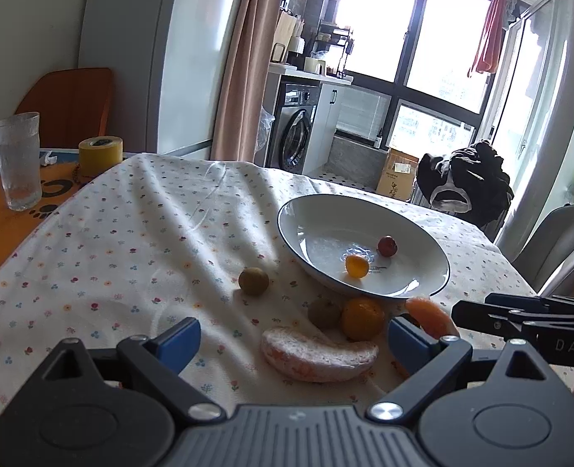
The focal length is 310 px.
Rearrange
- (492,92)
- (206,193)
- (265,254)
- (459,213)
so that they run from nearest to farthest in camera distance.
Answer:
(265,254) < (206,193) < (459,213) < (492,92)

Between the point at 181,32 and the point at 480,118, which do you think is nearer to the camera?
the point at 181,32

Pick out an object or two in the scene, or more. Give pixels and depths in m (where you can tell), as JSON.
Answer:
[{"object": "pink curtain", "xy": [242, 68], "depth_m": 1.110}, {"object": "washing machine", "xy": [294, 133], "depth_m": 1.907}, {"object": "yellow tape roll", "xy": [100, 155], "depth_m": 0.420}, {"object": "clear glass", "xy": [16, 161]}]

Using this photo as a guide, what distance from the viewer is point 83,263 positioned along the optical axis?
0.854 ft

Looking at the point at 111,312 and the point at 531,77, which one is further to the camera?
the point at 531,77

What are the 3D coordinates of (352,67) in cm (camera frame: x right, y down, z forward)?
(60.1, -155.9, 256.8)

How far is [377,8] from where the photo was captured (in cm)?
220.7

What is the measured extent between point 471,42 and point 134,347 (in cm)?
296.3

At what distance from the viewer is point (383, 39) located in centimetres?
233.9

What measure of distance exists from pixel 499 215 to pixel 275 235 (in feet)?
3.681

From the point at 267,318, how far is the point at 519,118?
6.745 ft

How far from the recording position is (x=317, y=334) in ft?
0.814

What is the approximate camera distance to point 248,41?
1.058 metres

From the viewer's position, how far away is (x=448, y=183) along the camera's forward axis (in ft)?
3.789

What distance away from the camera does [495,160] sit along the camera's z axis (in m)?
1.060

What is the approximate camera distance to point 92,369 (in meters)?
0.067

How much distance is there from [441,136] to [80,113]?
2.734 metres

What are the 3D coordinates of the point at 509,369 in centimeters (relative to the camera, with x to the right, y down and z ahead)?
(6.6, 4.0, 6.8)
